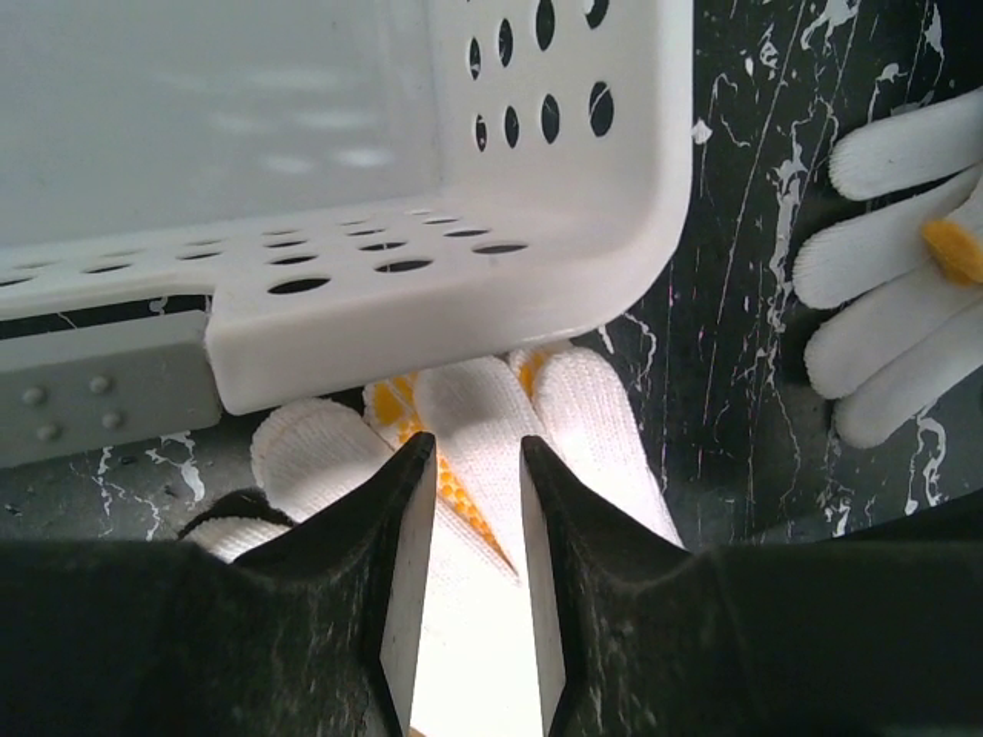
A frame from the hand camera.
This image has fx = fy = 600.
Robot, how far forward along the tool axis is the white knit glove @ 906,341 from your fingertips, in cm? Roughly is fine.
7 cm

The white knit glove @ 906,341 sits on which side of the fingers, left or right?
right

